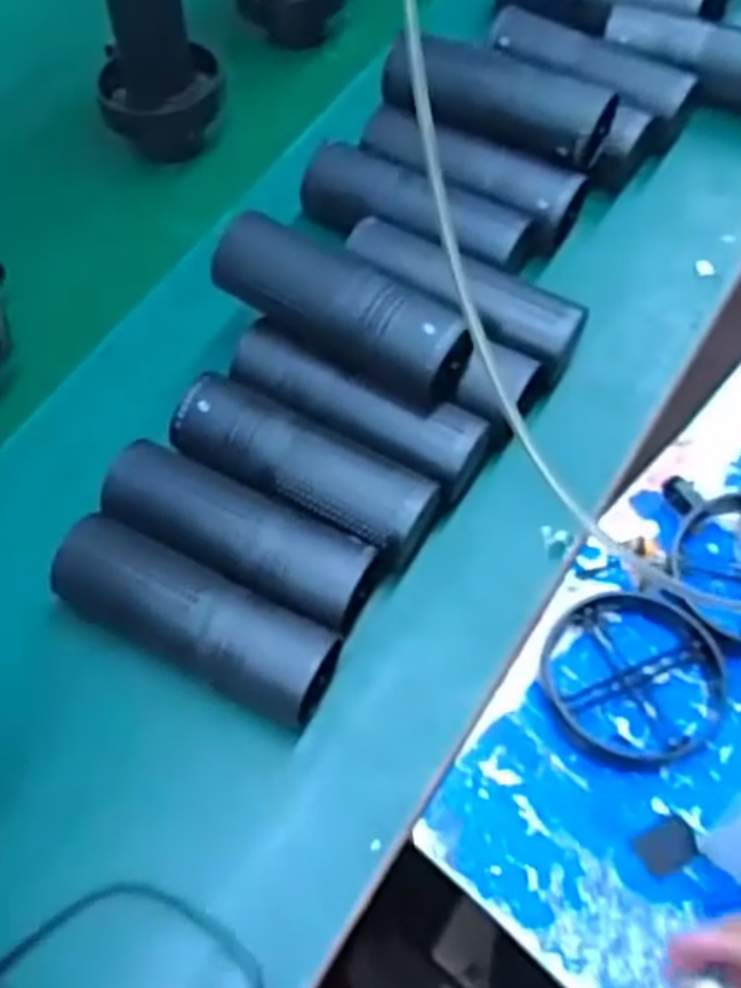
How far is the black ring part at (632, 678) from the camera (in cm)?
54.5
